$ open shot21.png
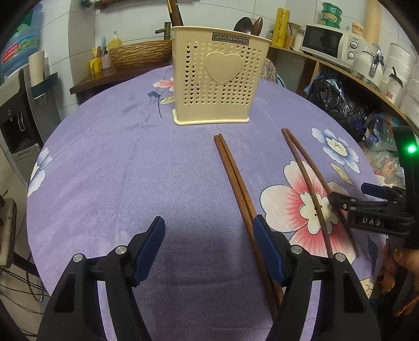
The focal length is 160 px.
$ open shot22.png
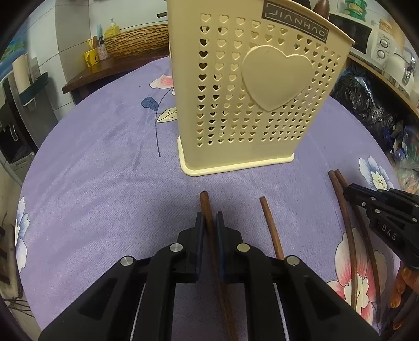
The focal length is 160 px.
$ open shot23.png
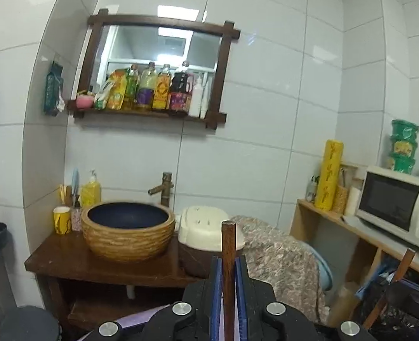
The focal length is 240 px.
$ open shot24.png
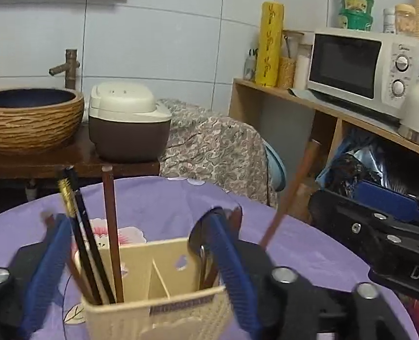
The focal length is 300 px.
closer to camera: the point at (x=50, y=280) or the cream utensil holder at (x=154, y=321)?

point at (x=50, y=280)

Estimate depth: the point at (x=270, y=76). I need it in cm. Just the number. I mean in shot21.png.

79.3

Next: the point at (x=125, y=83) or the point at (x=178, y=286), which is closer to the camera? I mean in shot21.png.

point at (x=178, y=286)

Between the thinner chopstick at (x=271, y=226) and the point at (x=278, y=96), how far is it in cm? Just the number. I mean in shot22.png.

10.3

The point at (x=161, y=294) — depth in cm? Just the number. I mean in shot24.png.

25.3

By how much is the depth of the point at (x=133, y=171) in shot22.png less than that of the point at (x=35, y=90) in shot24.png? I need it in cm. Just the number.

74.4

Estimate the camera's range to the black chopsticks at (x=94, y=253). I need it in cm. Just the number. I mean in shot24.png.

23.0

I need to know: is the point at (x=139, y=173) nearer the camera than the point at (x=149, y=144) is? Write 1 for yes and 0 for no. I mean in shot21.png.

1

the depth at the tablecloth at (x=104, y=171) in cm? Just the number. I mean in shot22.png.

14.8

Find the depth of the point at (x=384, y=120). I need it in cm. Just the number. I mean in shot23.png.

92.5

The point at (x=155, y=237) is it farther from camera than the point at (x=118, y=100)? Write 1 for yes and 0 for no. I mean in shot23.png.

0

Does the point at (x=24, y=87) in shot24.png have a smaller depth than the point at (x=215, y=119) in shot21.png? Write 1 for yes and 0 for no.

0

